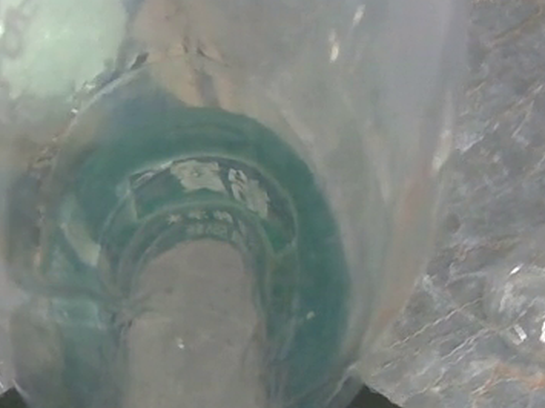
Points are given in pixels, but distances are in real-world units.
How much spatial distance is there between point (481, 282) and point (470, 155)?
0.298 ft

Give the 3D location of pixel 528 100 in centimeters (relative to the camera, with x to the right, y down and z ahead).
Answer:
(17.6, -7.1, 44.4)

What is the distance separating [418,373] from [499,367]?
1.85 inches

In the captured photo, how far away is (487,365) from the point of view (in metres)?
0.343

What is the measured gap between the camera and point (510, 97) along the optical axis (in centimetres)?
44.3

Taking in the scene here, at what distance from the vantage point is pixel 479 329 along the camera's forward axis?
35.4 centimetres

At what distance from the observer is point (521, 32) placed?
1.561 ft

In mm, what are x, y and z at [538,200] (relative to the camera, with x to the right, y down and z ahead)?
(167, -2, 403)

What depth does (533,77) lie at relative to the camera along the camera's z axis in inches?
17.92

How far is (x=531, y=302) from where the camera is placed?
1.201 ft

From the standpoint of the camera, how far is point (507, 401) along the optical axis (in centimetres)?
33.5

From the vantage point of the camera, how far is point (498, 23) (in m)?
0.478

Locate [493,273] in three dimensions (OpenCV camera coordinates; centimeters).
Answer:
(13.0, 4.2, 37.2)

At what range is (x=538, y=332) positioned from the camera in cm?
35.7
